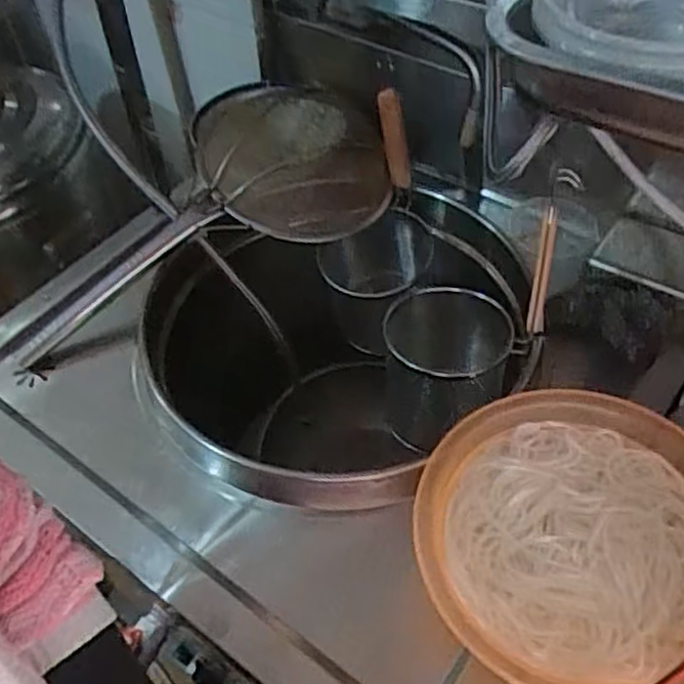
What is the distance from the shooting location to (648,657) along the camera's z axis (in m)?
0.489

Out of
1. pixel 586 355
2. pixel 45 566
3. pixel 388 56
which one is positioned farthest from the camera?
pixel 388 56

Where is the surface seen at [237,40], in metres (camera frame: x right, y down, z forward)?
(-0.149, -0.428, 1.019)

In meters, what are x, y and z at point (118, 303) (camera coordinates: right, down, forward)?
(-0.251, -0.043, 0.806)

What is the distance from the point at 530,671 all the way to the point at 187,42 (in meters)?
0.988

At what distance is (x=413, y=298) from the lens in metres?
0.800

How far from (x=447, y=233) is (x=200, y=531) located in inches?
17.65

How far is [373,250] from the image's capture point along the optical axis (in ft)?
3.095

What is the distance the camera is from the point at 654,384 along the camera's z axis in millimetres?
730

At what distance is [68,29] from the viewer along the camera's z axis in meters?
0.772

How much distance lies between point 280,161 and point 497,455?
1.513ft

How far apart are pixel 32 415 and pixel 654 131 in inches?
25.26

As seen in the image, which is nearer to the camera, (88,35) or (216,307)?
(88,35)

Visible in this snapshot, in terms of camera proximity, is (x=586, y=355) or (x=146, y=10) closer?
(x=586, y=355)

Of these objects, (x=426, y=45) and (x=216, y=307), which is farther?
(x=216, y=307)

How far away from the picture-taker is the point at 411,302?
80.4cm

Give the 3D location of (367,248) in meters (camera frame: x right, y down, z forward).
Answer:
(0.033, -0.123, 0.945)

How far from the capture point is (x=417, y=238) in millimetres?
894

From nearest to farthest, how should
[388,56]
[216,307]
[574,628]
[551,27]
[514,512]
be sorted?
1. [551,27]
2. [574,628]
3. [514,512]
4. [388,56]
5. [216,307]

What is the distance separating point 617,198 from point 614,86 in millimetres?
541

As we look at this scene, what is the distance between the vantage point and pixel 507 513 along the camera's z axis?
560 mm

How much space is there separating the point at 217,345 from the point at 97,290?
0.201 meters

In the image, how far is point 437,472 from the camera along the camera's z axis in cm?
57.5
